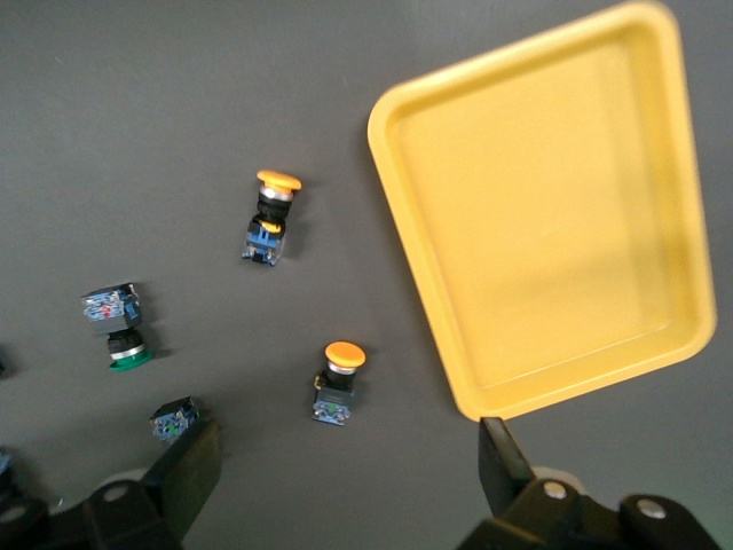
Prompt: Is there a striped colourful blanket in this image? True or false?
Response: false

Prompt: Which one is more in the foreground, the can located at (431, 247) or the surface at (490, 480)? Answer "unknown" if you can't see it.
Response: unknown

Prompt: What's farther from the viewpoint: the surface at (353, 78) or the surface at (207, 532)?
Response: surface at (207, 532)

